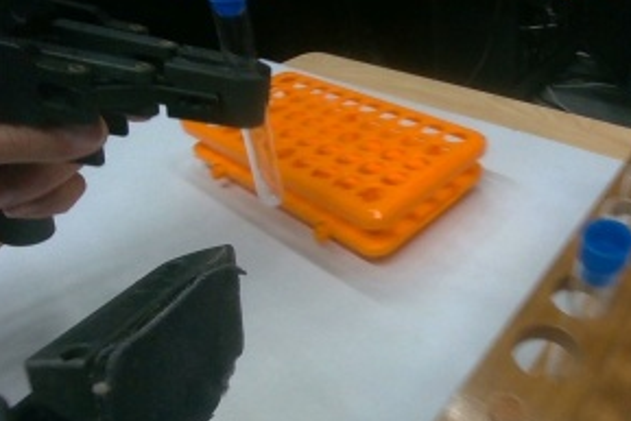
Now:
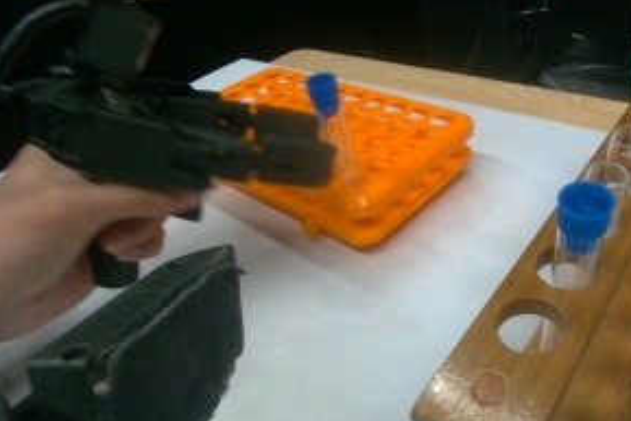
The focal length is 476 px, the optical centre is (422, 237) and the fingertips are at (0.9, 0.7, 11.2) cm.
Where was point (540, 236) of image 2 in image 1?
[556, 264]
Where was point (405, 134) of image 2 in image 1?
[419, 148]
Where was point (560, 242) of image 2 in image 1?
[580, 274]
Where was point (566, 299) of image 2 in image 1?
[580, 329]
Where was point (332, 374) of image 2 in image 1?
[339, 381]
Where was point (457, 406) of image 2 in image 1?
out of view
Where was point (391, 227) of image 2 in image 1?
[402, 240]
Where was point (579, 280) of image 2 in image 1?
[593, 310]
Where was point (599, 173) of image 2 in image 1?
[615, 208]
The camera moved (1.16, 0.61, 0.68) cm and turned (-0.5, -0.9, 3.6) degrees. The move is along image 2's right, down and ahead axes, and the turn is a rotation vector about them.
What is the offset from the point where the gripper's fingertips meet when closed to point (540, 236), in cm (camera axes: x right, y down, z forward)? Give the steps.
Match in image 1: (556, 264)
Lens distortion: small
Corrected for the turn = (556, 264) rotated by (0.5, 0.9, -3.6) degrees = (565, 251)
Shift in x = 565 - 540 = 25 px
Pixels from centre = 565 - 422 = 143 px
Depth = (focal length * move right - pixels from centre * move ahead) / shift = (476 * 1.16 - 143 * 0.68) / 25 = (552.16 - 97.24) / 25 = 454.92 / 25 = 18.2 cm
Right of the camera = (x - centre x) * depth / focal length = (540 - 422) * 18.2 / 476 = 4.5 cm
Down from the camera = (y - centre y) * depth / focal length = (236 - 237) * 18.2 / 476 = 0.0 cm
Offset = (right, down, depth) - fingertips = (4.5, 0.0, 18.2) - (0.9, 0.7, 11.2) = (3.6, -0.7, 7.0) cm
Between the fingers? no
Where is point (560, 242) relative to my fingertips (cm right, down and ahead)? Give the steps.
Match in image 1: (580, 274)
Lens distortion: small
Corrected for the turn = (580, 274) rotated by (0.5, 0.9, -3.6) degrees = (590, 260)
Shift in x = 590 - 560 = 30 px
Pixels from centre = 590 - 422 = 168 px
Depth = (focal length * move right - pixels from centre * move ahead) / shift = (476 * 1.16 - 168 * 0.68) / 30 = (552.16 - 114.24) / 30 = 437.92 / 30 = 14.6 cm
Right of the camera = (x - centre x) * depth / focal length = (560 - 422) * 14.6 / 476 = 4.2 cm
Down from the camera = (y - centre y) * depth / focal length = (242 - 237) * 14.6 / 476 = 0.2 cm
Offset = (right, down, depth) - fingertips = (4.2, 0.2, 14.6) - (0.9, 0.7, 11.2) = (3.3, -0.5, 3.4) cm
Between the fingers? no
